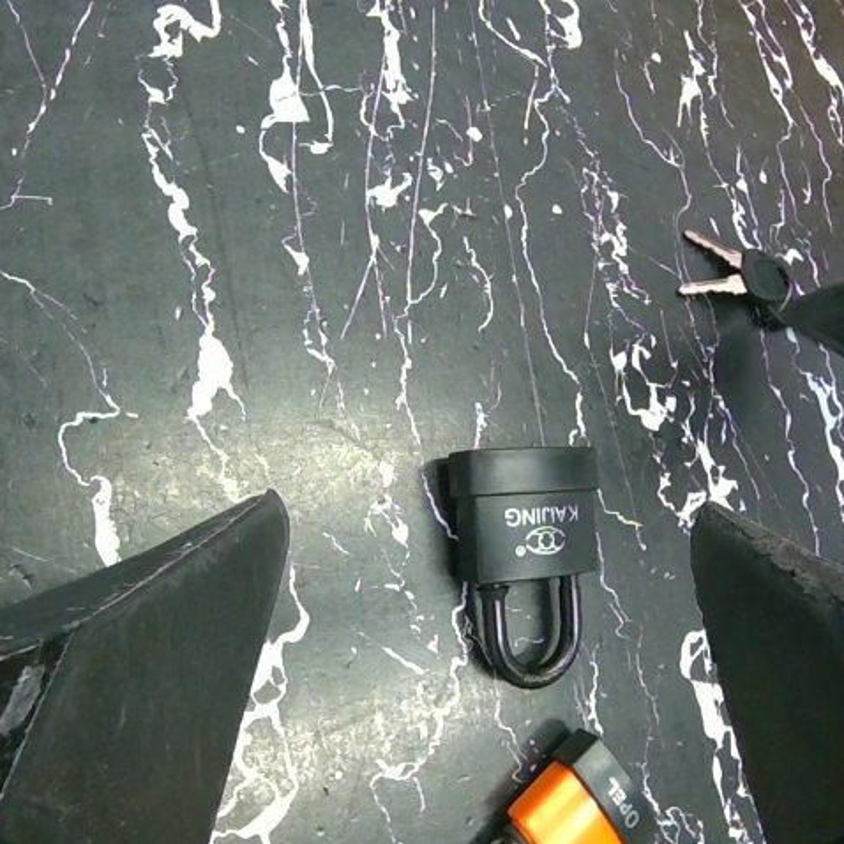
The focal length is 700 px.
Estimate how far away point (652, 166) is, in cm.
34.9
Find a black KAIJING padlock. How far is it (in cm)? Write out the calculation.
Position in the image: (527, 498)
Endpoints: (522, 448), (529, 687)
Size in the image = √((529 - 522)² + (687 - 448)²) = 239 px
True size ≈ 8.7 cm
Depth = focal length · true size / size in the image = 700 · 8.7 / 239 = 25.5 cm
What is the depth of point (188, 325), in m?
0.227
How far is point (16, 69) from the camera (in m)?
0.215
